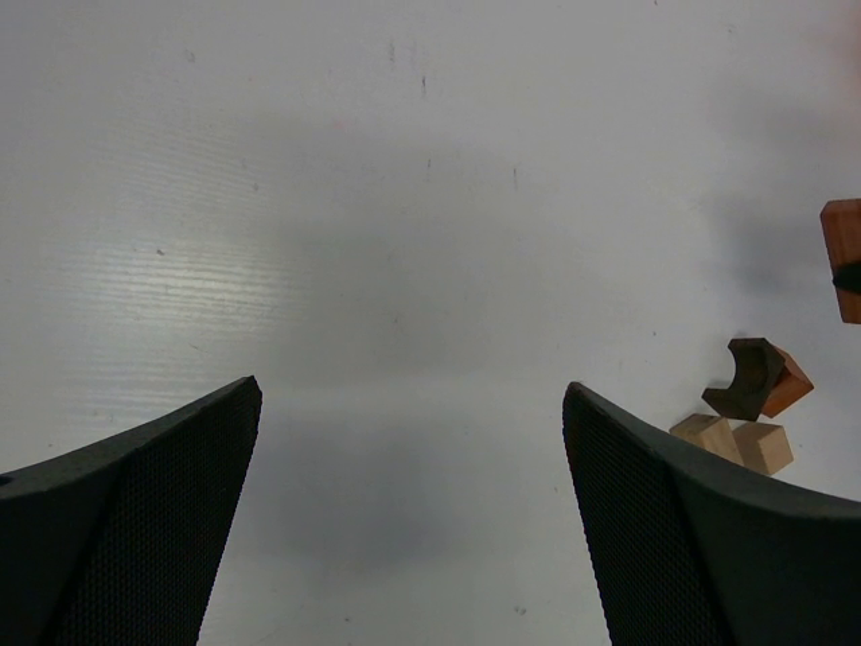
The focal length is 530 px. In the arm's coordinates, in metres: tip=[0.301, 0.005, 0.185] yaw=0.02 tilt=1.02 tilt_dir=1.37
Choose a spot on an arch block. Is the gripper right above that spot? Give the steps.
Arch block: at (744, 381)
Where the gripper would land: (322, 383)
Offset right in the image ≈ 0.335 m
Offset up in the image ≈ 0.004 m
Image right, in the arm's axes = (cos(yaw), sin(yaw)) = (cos(0.02), sin(0.02)) = (1.000, 0.020)
Image up, in the arm's axes = (-sin(yaw), cos(yaw)) = (-0.020, 1.000)
Move = offset right × image right + offset up × image up = 0.335 × (1.000, 0.020) + 0.004 × (-0.020, 1.000) = (0.335, 0.011) m
Goal = tip + move = (0.301, 0.005) + (0.335, 0.011) = (0.636, 0.016) m
Distance to move = √(0.335² + 0.011²) = 0.335 m
Lined up (within 0.02 m)? 0.335 ≥ 0.02, so no
